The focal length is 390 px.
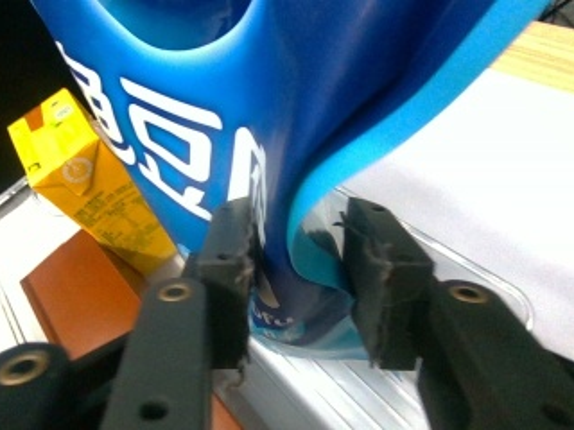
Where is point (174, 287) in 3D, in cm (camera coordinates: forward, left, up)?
(7.1, 2.1, -1.4)

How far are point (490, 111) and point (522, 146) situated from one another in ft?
0.12

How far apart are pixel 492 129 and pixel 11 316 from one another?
0.37 meters

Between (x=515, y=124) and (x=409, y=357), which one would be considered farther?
(x=515, y=124)

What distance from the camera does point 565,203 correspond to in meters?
0.23

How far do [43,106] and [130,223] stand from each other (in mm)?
82

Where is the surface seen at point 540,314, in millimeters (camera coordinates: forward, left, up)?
(202, -125, -49)

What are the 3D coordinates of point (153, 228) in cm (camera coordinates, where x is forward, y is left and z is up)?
(24.2, 8.5, -0.9)

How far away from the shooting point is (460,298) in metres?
0.07

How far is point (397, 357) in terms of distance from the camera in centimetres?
8.1

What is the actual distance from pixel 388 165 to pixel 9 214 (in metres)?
0.34

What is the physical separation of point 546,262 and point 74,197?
25.0 cm

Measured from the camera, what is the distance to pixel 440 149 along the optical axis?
10.68 inches

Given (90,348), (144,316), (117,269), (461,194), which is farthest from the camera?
(461,194)

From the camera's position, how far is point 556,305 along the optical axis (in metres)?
0.20

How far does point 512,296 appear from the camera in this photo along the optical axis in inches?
8.24

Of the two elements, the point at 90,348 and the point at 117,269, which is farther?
the point at 117,269

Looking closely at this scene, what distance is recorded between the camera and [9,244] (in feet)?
1.05

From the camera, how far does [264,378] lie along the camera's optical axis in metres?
0.21

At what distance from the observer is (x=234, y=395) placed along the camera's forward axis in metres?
0.21

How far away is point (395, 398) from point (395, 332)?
137mm

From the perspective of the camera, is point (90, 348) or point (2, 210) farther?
point (2, 210)

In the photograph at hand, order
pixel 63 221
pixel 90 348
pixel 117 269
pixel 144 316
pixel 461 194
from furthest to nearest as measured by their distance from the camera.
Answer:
pixel 63 221
pixel 461 194
pixel 117 269
pixel 90 348
pixel 144 316
